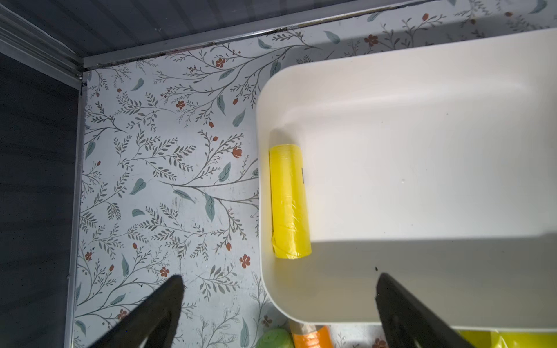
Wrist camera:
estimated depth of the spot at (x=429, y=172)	25.2 centimetres
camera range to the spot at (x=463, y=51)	20.6 centimetres
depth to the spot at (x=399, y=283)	8.4 centimetres
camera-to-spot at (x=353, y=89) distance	26.2 centimetres
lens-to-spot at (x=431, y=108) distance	26.0 centimetres
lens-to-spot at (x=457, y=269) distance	23.3 centimetres
